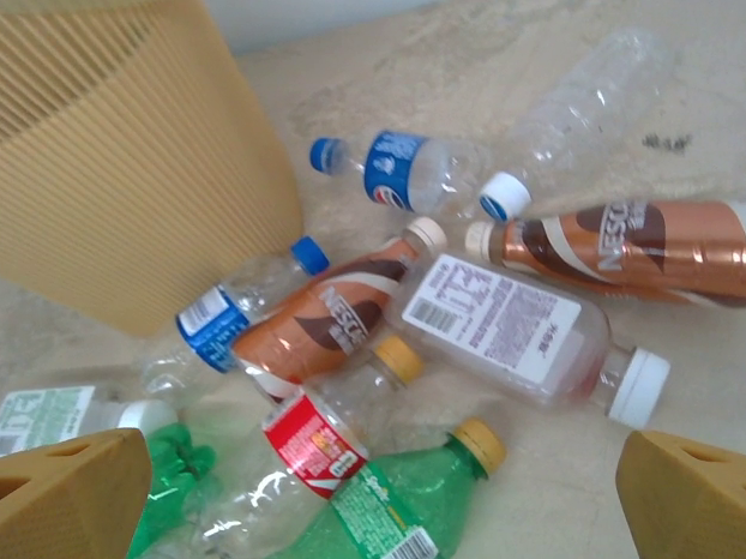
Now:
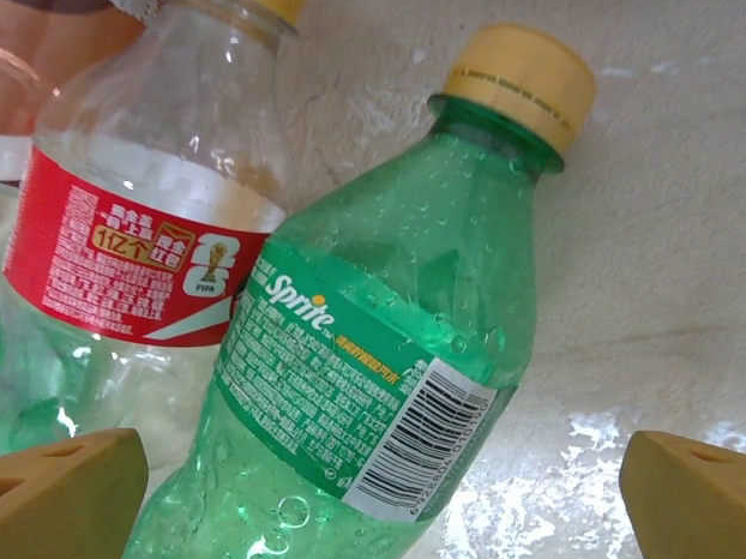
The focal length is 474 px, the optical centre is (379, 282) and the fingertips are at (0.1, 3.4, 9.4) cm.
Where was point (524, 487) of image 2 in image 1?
out of view
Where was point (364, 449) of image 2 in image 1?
[384, 551]
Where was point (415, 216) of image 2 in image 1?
[428, 473]
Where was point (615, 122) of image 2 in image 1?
[515, 470]
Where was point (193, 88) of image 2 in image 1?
[359, 392]
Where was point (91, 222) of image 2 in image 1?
[315, 430]
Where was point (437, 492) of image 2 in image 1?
out of view
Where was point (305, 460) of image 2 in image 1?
[362, 547]
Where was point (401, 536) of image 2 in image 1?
out of view
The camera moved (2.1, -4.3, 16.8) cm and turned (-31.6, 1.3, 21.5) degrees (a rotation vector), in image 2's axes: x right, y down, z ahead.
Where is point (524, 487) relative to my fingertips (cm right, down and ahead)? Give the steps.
In image 1: out of view, so can't triangulate
Estimated depth ≈ 13.0 cm
Right of the camera = (x − centre x) × depth ÷ focal length = (524 − 379) × 13.0 ÷ 474 = 4.0 cm
Down from the camera = (y − centre y) × depth ÷ focal length = (487 − 282) × 13.0 ÷ 474 = 5.6 cm
From the fingertips = (right, down, depth) − fingertips = (4.0, 5.6, 13.0) − (0.1, 3.4, 9.4) = (3.9, 2.2, 3.6) cm
Between the fingers? no
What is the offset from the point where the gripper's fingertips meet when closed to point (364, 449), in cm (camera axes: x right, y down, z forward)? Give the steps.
In image 1: (384, 551)
Lens distortion: small
Corrected for the turn = (384, 551) rotated by (31.6, -1.3, -21.5) degrees = (413, 255)
Disparity in y = 255 − 449 = -194 px
Pixels from centre = 255 − 282 = -27 px
Depth = (focal length × move down − pixels from centre × move ahead) ÷ disparity = (474 × (-4.3) − (-27) × 16.8) ÷ (-194) = (-2038.2 − (-453.6)) ÷ (-194) = -1584.6 ÷ (-194) = 8.2 cm
Right of the camera = (x − centre x) × depth ÷ focal length = (364 − 379) × 8.2 ÷ 474 = -0.3 cm
Down from the camera = (y − centre y) × depth ÷ focal length = (449 − 282) × 8.2 ÷ 474 = 2.9 cm
From the fingertips = (right, down, depth) − fingertips = (-0.3, 2.9, 8.2) − (0.1, 3.4, 9.4) = (-0.4, -0.5, -1.2) cm
Between the fingers? yes
